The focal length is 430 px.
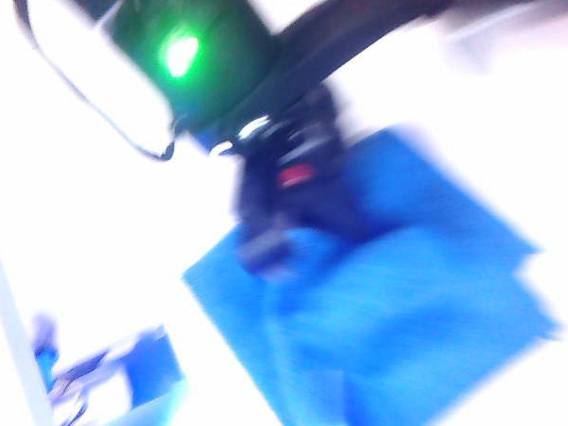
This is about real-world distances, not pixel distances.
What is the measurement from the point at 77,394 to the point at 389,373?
7.78 inches

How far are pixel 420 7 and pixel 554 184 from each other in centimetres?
13.4

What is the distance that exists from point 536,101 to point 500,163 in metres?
0.038

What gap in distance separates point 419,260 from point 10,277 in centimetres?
26.9

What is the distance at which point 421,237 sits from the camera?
0.236 metres

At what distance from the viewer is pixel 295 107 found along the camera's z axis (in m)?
0.170

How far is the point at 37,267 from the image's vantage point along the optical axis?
0.294 metres

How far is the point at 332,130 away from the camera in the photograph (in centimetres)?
17.6

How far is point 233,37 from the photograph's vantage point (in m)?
0.152

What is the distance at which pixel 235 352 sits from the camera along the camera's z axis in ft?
0.844

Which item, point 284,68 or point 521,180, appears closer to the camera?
point 284,68

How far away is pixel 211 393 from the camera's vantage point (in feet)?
0.856

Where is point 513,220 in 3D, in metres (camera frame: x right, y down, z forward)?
(0.125, 0.004, 0.231)

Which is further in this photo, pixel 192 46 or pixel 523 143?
pixel 523 143

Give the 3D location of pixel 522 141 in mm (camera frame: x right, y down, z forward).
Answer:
(130, -39, 232)

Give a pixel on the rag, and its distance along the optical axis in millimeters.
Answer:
(411, 313), 236 millimeters

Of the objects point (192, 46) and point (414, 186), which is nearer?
point (192, 46)

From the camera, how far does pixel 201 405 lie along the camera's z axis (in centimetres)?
26.2
